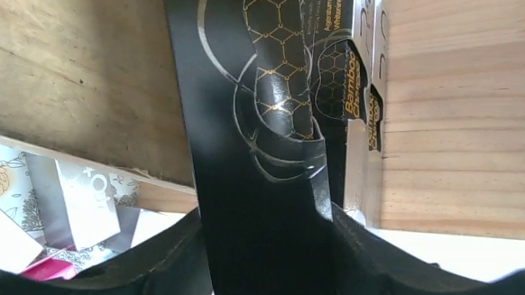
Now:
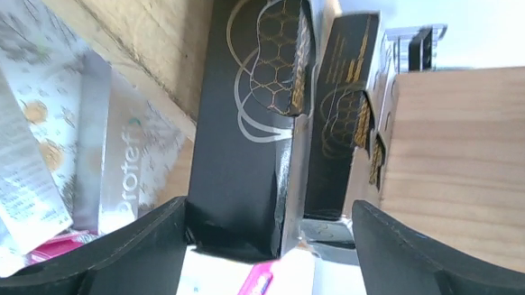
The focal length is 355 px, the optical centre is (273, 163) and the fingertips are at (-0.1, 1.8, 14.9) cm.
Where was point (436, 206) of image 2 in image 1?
[447, 158]
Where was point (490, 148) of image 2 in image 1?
[506, 79]
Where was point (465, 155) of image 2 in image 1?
[476, 92]
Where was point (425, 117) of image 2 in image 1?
[424, 50]
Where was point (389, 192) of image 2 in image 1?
[392, 148]
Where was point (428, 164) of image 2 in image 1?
[435, 108]
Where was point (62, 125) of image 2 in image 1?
[4, 149]
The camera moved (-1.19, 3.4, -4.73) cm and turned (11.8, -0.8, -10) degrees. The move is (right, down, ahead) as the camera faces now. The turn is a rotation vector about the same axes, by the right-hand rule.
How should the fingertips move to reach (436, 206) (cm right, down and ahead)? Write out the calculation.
Same point in image 1: (447, 158)
Lens distortion: small
With the camera's turn undone = (447, 158) rotated by (-11.8, 0.8, 10) degrees = (450, 264)
Parallax in y = 264 - 206 = 58 px
Pixels from centre = 264 - 163 = 101 px
Depth = (focal length × move down - pixels from centre × move ahead) / parallax = (355 × 3.4 - 101 × (-4.73)) / 58 = (1207 - (-477.73)) / 58 = 1684.73 / 58 = 29.0 cm
Right of the camera = (x - centre x) × depth / focal length = (436 - 273) × 29.0 / 355 = 13.3 cm
Down from the camera = (y - centre y) × depth / focal length = (206 - 163) × 29.0 / 355 = 3.5 cm
From the fingertips = (right, down, depth) - fingertips = (13.3, 3.5, 29.0) - (-0.1, 1.8, 14.9) = (13.4, 1.7, 14.1) cm
Between the fingers? no
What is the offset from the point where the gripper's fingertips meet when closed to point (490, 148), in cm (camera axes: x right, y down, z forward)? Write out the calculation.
Same point in image 1: (506, 79)
Lens distortion: small
With the camera's turn undone = (506, 79) rotated by (-11.8, 0.8, 10) degrees = (514, 194)
Parallax in y = 194 - 148 = 46 px
Pixels from centre = 194 - 163 = 31 px
Depth = (focal length × move down - pixels from centre × move ahead) / parallax = (355 × 3.4 - 31 × (-4.73)) / 46 = (1207 - (-146.63)) / 46 = 1353.63 / 46 = 29.4 cm
Right of the camera ≈ 18.2 cm
Down from the camera ≈ -1.3 cm
From the fingertips = (right, down, depth) - fingertips = (18.2, -1.3, 29.4) - (-0.1, 1.8, 14.9) = (18.3, -3.1, 14.5) cm
Between the fingers? no
